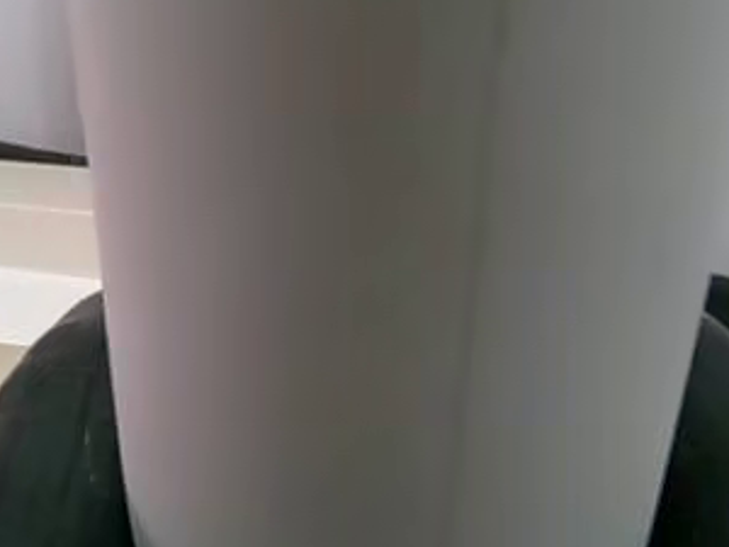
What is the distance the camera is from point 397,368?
5.4 cm

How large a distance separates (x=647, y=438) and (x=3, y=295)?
0.382 metres

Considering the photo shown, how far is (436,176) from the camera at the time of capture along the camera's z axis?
0.055m

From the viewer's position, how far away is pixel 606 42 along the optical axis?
54 millimetres

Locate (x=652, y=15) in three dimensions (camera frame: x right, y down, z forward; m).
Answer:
(0.016, -0.014, 0.054)

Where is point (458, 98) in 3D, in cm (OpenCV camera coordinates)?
(0.5, -1.0, 5.4)

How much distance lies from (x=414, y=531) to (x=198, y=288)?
1.8 cm

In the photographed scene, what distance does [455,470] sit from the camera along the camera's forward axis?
55 millimetres

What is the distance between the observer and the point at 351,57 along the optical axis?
5.3 centimetres

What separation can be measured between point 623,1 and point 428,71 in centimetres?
1.1

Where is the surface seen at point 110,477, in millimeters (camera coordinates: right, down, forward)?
(-16, 13, 62)

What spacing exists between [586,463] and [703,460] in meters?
0.012

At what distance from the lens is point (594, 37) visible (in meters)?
0.054

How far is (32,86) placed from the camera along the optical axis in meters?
0.519

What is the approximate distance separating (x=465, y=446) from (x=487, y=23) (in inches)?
0.91

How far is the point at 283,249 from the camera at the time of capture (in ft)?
0.177

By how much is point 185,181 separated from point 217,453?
0.016 metres

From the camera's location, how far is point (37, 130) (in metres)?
0.530
